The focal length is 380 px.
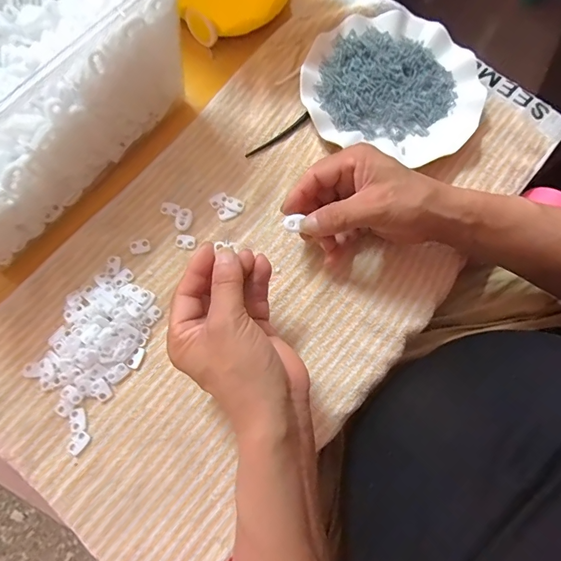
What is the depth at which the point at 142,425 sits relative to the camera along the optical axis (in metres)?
0.316

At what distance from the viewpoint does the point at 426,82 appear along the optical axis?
1.313ft

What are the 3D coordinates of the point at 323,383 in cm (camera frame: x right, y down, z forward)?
(3.7, 9.0, 32.9)

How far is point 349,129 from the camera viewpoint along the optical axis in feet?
1.252

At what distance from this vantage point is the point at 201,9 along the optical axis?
14.93 inches

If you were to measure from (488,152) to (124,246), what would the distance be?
374 mm

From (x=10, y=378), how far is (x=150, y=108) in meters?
0.271

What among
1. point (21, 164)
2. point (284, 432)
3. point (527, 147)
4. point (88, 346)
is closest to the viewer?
point (284, 432)

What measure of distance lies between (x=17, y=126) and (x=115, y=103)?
75 mm

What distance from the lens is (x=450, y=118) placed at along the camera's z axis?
38.7 centimetres

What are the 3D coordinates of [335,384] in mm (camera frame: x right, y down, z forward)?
(47, 91, 328)

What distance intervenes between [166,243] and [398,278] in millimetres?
221

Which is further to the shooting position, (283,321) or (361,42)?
(361,42)

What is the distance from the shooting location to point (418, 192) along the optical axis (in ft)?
0.947

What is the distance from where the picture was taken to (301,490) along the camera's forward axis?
0.244 m

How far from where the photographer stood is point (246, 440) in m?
0.236

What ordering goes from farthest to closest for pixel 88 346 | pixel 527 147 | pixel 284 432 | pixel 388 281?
1. pixel 527 147
2. pixel 388 281
3. pixel 88 346
4. pixel 284 432

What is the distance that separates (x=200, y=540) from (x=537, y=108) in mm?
527

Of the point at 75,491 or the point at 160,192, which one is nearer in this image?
the point at 75,491

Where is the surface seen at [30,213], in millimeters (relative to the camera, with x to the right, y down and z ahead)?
(-212, -56, 320)

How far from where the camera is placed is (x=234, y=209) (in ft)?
1.200

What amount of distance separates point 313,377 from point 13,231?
28.3 centimetres
